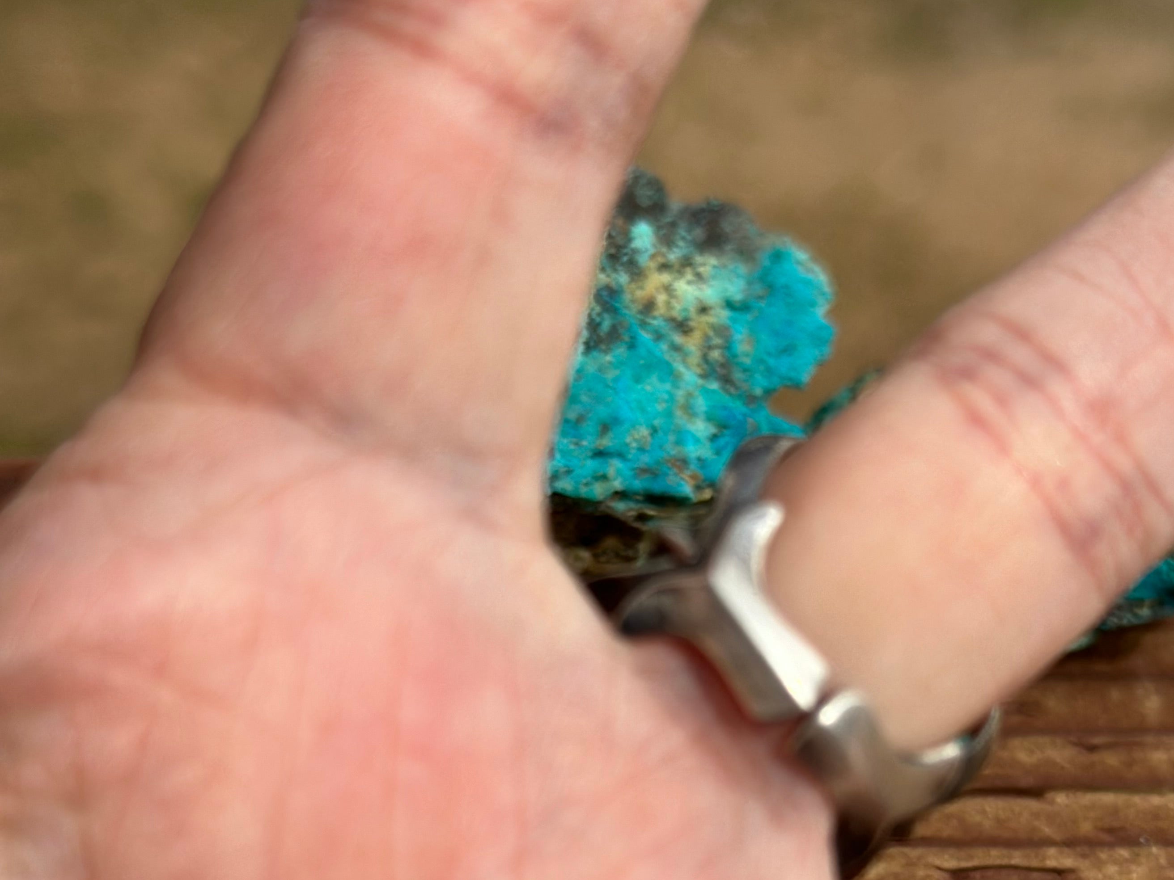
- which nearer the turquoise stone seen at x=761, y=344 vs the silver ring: silver ring
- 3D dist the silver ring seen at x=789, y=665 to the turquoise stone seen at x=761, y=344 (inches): 3
